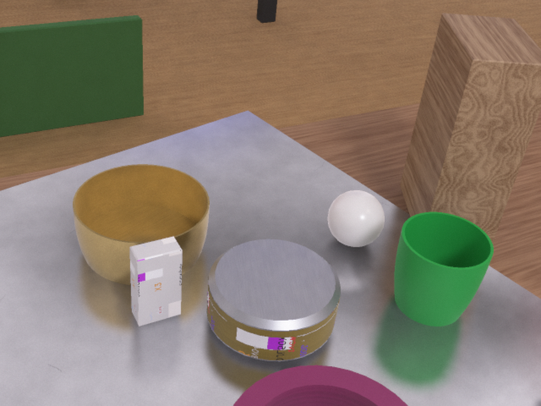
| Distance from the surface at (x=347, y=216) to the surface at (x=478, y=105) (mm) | 119 millimetres |
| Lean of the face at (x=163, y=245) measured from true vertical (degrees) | 90° |
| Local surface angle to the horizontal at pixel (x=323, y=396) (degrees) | 90° |
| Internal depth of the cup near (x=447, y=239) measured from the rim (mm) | 53 millimetres |
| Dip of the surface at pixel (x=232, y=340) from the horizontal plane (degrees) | 90° |
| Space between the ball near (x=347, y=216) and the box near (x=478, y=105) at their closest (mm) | 32 millimetres |
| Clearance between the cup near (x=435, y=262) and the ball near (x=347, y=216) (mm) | 30 millimetres |
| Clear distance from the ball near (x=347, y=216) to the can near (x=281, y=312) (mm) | 44 millimetres |
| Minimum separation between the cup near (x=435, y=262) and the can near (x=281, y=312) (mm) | 42 millimetres |
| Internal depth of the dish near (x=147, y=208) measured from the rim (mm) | 36 millimetres |
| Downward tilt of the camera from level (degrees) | 35° |
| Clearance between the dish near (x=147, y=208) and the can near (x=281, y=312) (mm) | 24 millimetres |
